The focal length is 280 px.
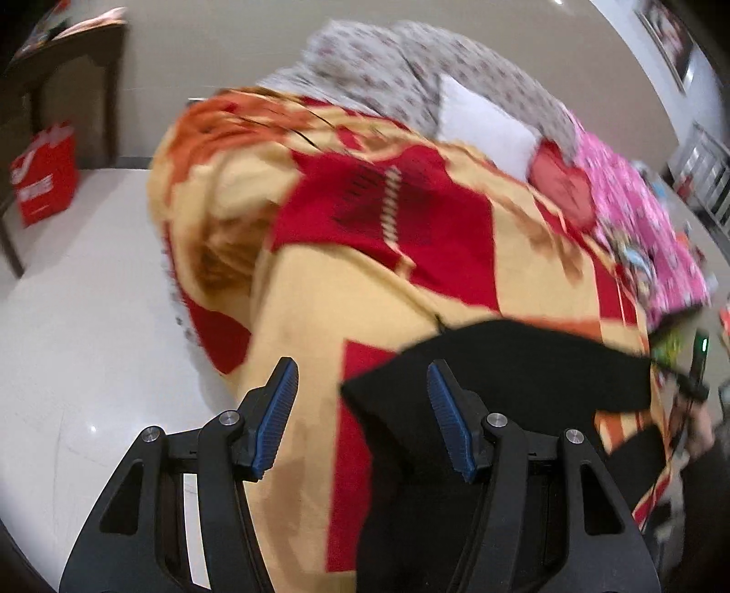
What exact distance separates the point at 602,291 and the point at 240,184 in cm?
54.0

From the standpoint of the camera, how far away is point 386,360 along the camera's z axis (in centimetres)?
17.6

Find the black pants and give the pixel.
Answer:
(515, 378)

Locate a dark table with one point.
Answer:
(76, 48)

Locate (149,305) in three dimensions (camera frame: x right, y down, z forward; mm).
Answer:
(-608, 22, 640)

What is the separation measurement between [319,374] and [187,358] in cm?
62.4

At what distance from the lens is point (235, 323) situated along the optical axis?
37.9cm

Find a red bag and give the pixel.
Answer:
(46, 177)

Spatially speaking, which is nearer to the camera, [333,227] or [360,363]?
[360,363]

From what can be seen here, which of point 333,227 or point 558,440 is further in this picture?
point 333,227

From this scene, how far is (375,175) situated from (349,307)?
0.493 ft

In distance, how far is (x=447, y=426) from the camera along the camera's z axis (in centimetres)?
8.6

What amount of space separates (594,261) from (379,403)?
0.449 m

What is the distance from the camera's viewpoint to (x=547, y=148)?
79.3 centimetres

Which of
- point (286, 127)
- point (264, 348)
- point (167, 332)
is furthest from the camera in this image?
point (167, 332)

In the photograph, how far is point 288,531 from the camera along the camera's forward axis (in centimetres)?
10.0

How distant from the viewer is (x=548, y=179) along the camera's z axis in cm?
78.3

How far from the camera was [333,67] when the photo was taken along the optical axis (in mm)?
621

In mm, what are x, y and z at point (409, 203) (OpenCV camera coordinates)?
(51, -101, 283)

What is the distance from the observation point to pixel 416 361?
0.174 m
